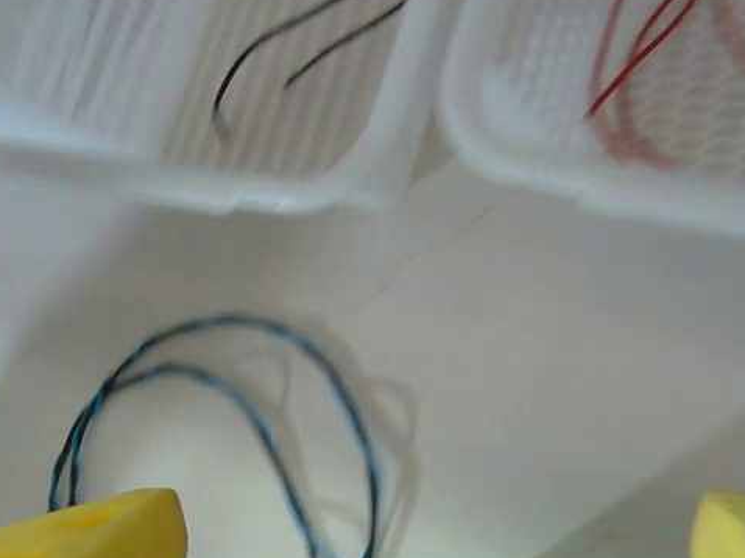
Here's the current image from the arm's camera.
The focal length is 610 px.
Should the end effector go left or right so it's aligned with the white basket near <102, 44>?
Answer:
Left
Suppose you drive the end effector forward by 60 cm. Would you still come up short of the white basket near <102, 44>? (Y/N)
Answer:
N
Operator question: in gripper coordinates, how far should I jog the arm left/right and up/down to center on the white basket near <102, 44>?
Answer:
20.6 cm to the left, then 4.6 cm up
